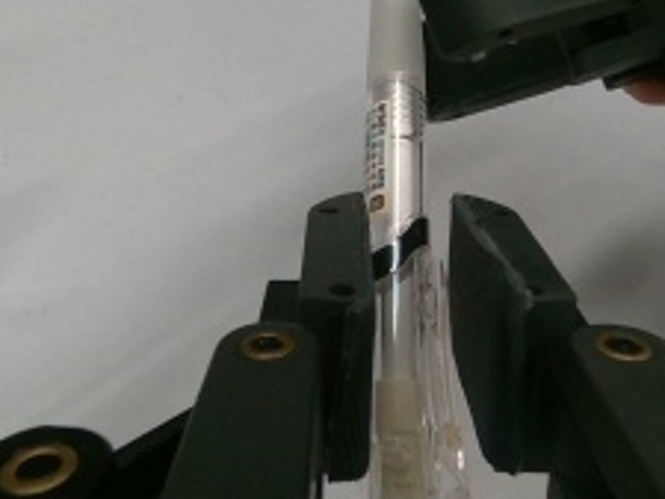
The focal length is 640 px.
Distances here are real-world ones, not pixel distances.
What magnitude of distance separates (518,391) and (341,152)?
0.18 metres

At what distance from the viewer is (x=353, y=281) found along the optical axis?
8.3 centimetres

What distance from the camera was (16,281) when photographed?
0.18 metres

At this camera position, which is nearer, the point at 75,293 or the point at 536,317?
the point at 536,317

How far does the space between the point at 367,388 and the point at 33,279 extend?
0.454 ft

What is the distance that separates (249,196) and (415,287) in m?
0.14

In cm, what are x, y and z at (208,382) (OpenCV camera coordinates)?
(-1.3, 1.4, 6.8)

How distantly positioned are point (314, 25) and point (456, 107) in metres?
0.17

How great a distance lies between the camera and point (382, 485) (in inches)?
3.27

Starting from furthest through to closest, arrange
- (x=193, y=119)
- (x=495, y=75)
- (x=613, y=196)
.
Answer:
(x=613, y=196) > (x=193, y=119) > (x=495, y=75)

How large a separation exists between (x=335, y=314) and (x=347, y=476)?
2.2 centimetres

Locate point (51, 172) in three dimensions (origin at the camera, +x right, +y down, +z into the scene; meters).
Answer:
(-0.091, -0.025, 0.212)

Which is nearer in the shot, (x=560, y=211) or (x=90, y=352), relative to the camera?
(x=90, y=352)

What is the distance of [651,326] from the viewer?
0.22 metres

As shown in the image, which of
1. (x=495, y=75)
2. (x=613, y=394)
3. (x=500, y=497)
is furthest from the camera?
(x=500, y=497)

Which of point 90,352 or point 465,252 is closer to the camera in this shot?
point 465,252

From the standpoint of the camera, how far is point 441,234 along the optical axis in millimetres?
230

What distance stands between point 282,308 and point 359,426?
20mm

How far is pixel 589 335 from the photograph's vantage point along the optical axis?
7.3cm

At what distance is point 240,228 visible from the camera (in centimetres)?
21.4

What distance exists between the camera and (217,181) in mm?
225

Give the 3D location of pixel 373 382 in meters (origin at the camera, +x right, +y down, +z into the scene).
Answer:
(0.006, 0.019, 0.089)

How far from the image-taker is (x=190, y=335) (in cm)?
18.6
